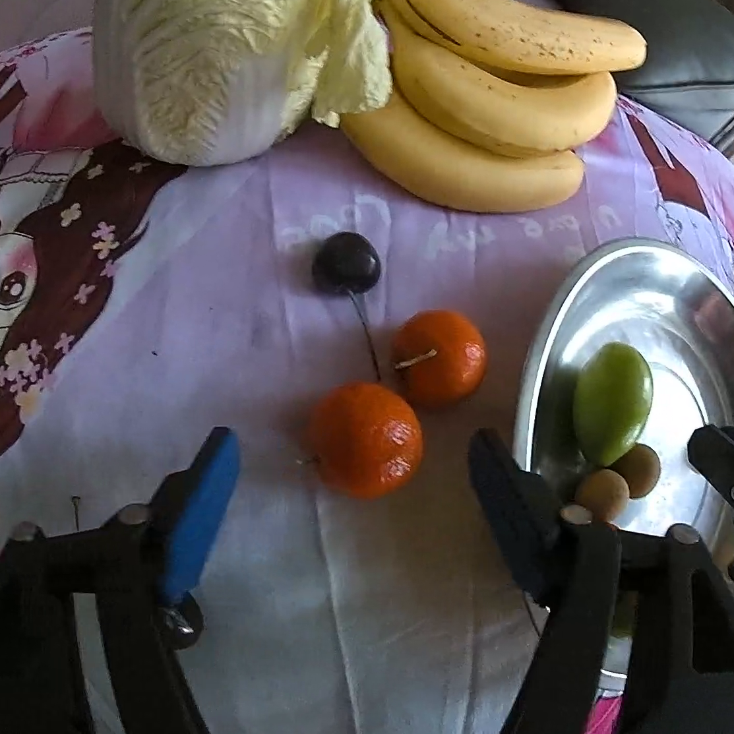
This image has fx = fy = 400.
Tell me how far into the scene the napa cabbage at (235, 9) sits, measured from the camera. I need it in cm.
9.2
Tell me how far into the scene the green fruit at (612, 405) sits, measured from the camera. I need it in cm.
14.1
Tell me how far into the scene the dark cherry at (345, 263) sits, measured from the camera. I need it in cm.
16.0
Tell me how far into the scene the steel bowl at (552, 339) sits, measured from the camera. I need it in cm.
14.4
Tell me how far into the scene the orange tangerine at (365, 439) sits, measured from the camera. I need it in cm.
12.5
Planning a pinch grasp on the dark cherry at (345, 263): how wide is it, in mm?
28
